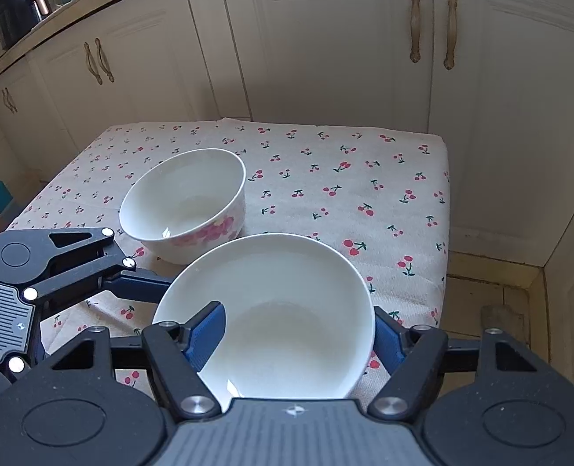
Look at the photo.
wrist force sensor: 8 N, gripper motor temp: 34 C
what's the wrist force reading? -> The wrist force sensor reads 8 N.
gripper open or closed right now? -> It's open, with the black jaws spread apart.
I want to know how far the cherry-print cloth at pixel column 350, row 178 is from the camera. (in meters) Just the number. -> 0.30
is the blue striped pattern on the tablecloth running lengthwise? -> The tablecloth isn't blue striped, it's pale with small red prints scattered over it.
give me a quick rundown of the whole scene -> Two white, round, cup-like objects sit on a table covered with a pale, red-patterned cloth. Black gripper parts fill the bottom of the view, with another black mechanical part at the left. Light cabinet doors with curved handles are in the background.
